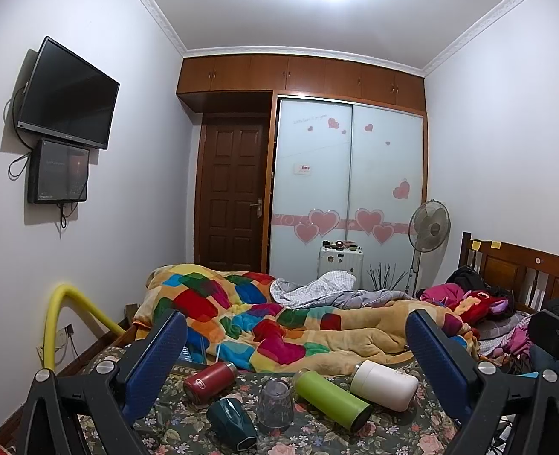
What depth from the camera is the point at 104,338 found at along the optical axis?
1.332m

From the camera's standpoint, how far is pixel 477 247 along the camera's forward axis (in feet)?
4.553

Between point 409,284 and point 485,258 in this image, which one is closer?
point 485,258

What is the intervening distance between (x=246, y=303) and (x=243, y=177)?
204.6cm

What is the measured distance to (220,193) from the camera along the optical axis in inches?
118.81

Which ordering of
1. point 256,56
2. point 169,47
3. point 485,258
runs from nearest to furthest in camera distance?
point 485,258 < point 169,47 < point 256,56

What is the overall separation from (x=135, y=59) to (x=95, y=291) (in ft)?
5.381

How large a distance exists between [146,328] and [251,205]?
2.224m

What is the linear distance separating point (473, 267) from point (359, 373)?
1.501 m

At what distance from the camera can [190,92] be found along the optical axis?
2286 millimetres

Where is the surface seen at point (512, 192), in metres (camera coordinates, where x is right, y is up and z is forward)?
(1.390, 0.228, 1.098)

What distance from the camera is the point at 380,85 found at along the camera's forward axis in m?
2.212

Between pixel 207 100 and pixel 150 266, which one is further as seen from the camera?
pixel 207 100

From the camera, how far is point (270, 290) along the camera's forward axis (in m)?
1.291

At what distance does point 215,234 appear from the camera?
306.7cm

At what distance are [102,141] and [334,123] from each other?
194.6 centimetres

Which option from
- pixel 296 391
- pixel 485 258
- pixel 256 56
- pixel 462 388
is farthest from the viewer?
pixel 256 56

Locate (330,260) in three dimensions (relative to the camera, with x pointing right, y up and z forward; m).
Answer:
(0.411, -0.262, 2.077)

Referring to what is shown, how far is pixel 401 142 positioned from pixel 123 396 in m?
2.691

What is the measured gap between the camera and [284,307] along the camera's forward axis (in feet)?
3.676

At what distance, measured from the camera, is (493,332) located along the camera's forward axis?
0.876m

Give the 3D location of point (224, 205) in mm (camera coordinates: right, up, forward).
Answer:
(-640, 264, 3026)
